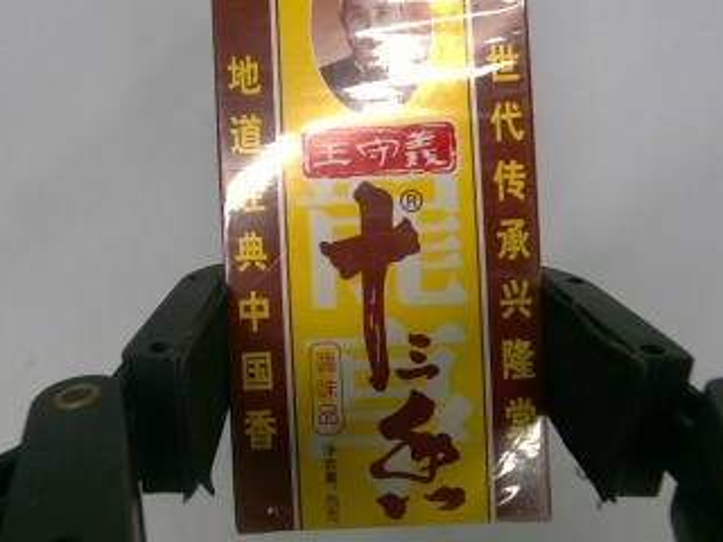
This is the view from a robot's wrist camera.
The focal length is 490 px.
Of the two, the yellow box at pixel x=380, y=272 and point x=25, y=484, the farther is the yellow box at pixel x=380, y=272.
Weighing point x=687, y=55 against point x=495, y=360 for camera distance, the nearer is point x=495, y=360.
From the viewpoint of this photo, point x=712, y=77 is 13.6 cm away.
